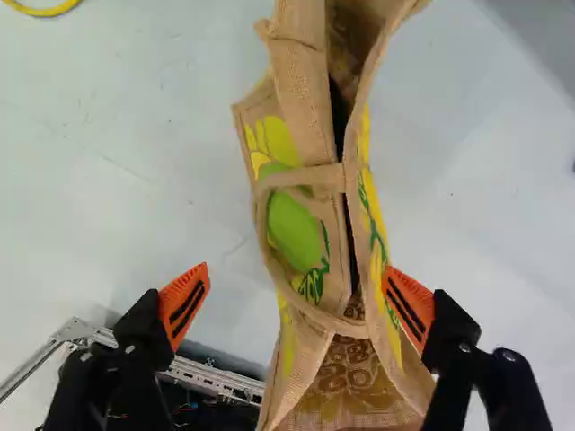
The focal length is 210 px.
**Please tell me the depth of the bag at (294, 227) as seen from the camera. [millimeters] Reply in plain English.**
Approximately 319 millimetres.

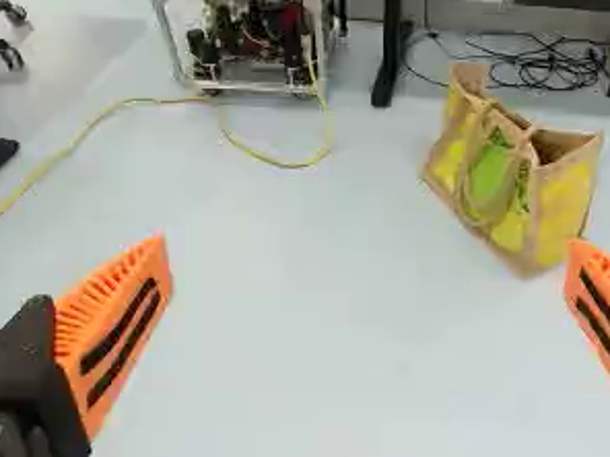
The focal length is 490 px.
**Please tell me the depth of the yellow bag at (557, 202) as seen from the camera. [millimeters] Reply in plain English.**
Approximately 1021 millimetres.

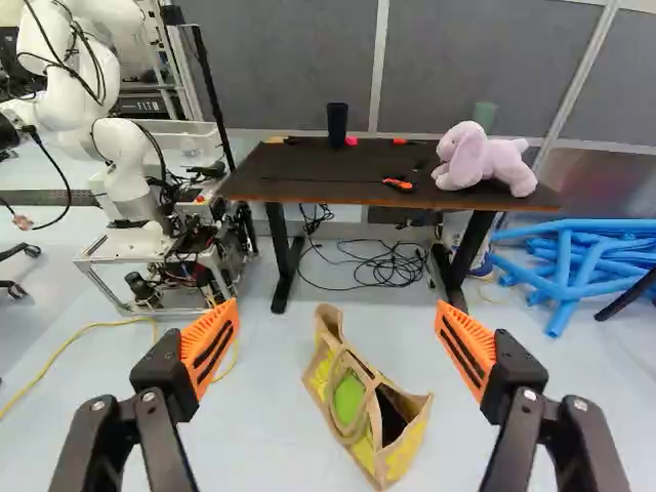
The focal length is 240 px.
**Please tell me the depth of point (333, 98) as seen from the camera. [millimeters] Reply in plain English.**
Approximately 1114 millimetres.

